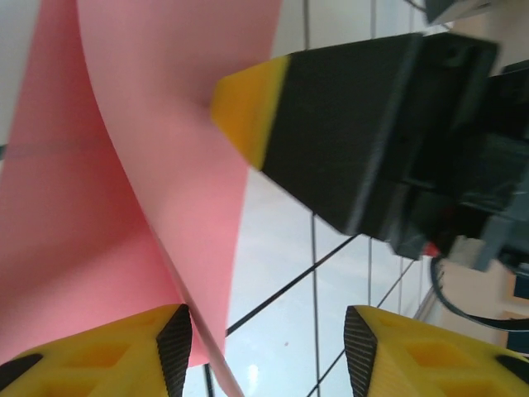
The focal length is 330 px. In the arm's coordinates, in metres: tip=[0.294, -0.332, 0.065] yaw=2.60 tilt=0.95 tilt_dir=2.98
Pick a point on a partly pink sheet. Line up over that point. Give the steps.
Partly pink sheet: pixel (83, 265)
Going straight down, the gripper lands at: (154, 275)
Gap right in the picture ≈ -0.026 m
Gap up in the picture ≈ 0.011 m
Picture right, in the arm's axes = (cos(yaw), sin(yaw)) = (cos(2.60), sin(2.60)) = (-0.857, 0.516)
Picture up, in the arm's axes = (-sin(yaw), cos(yaw)) = (-0.516, -0.857)
Move = gap right × picture right + gap up × picture up = -0.026 × (-0.857, 0.516) + 0.011 × (-0.516, -0.857) = (0.017, -0.023) m
New position = tip + move = (0.294, -0.332) + (0.017, -0.023) = (0.311, -0.355) m
Length of the move = √(0.017² + (-0.023)²) = 0.029 m
Lined up before the move (within 0.02 m)? 0.029 ≥ 0.02, so no
